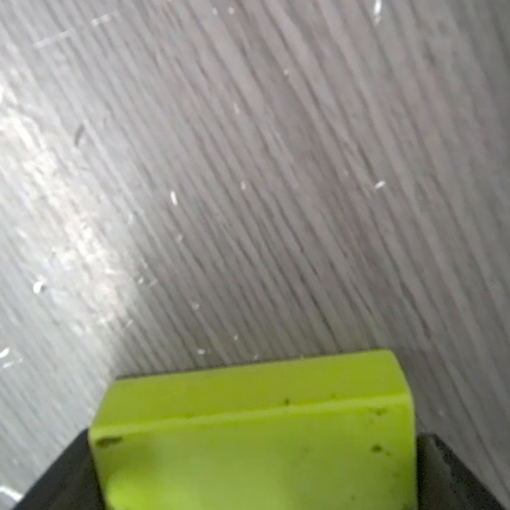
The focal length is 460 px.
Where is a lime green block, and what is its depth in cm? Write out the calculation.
Pixel: (258, 456)
Edges: (98, 475), (415, 439)
Apparent size = sqrt((415 - 98)**2 + (475 - 439)**2) = 319 px
Real size ~ 5.8 cm
Distance from the camera = focal length * real size / apparent size = 460 * 5.8 / 319 = 8.4 cm
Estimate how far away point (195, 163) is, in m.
0.086
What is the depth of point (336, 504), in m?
0.085
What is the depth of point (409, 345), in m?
0.093
